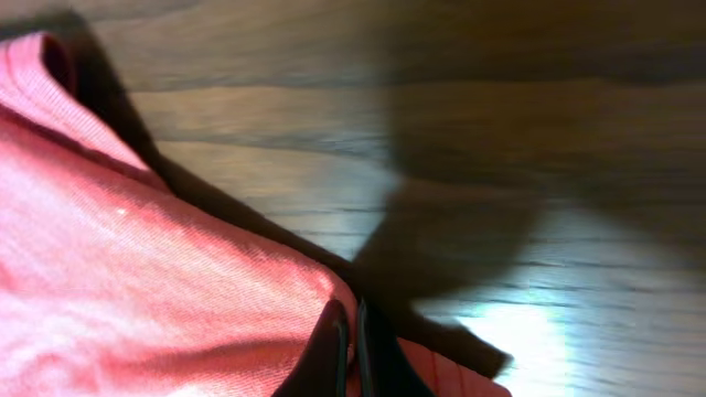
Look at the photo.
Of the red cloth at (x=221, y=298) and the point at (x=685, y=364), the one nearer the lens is the point at (x=685, y=364).
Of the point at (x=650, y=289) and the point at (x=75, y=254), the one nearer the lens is the point at (x=650, y=289).
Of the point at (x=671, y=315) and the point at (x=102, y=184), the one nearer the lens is the point at (x=671, y=315).
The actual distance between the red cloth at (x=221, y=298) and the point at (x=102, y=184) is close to 0.05 m.
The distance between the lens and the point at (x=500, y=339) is 0.09 m.
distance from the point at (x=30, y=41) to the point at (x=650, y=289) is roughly 0.16 m
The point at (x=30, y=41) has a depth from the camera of 0.09 m.
